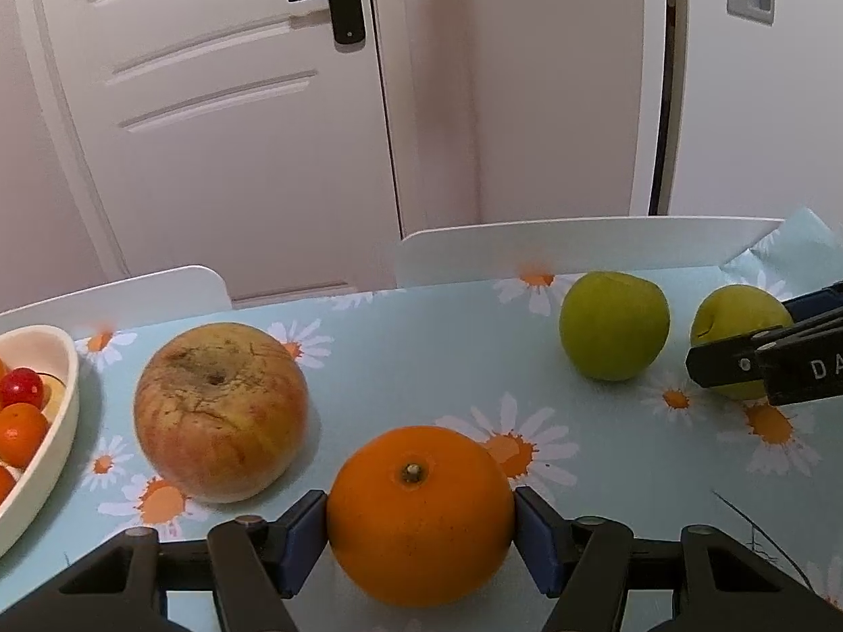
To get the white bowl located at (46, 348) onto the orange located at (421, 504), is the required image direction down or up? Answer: down
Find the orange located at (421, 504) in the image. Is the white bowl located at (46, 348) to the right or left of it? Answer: left
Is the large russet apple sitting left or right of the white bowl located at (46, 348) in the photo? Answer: right
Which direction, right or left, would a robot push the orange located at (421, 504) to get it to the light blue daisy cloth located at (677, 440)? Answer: right
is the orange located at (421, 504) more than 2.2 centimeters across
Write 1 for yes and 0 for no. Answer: 1
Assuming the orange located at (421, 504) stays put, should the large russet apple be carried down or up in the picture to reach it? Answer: down
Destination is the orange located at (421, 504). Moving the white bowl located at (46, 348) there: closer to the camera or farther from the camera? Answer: closer
